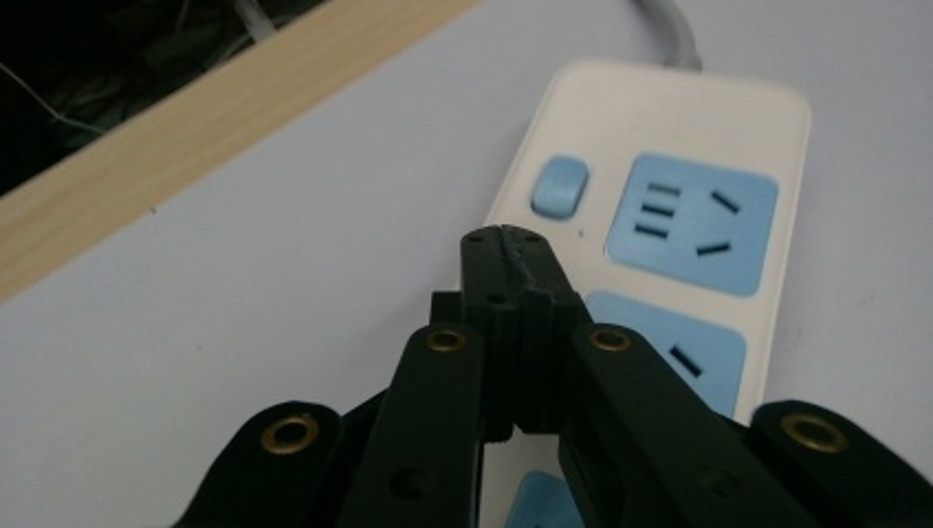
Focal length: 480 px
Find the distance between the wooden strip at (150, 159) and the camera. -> Approximately 10 in.
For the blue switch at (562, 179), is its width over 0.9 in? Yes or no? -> no
